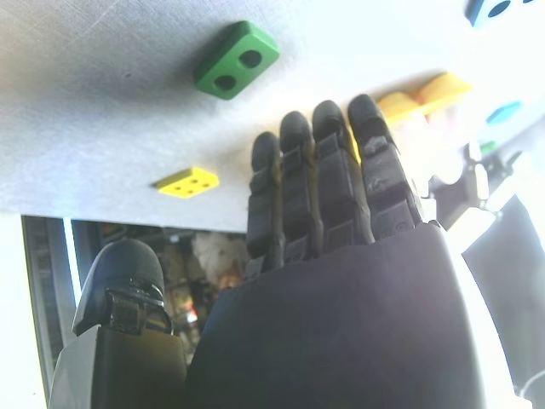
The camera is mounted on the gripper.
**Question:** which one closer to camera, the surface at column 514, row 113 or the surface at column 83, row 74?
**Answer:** surface at column 83, row 74

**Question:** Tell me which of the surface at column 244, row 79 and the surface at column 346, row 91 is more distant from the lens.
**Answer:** surface at column 346, row 91

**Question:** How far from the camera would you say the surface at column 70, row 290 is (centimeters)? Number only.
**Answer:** 36.0

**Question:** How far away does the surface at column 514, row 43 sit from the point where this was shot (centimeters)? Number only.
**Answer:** 20.3

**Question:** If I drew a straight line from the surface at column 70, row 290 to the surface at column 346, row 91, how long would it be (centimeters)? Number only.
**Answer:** 40.8

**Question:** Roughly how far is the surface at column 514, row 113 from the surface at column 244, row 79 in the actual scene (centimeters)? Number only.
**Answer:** 37.6

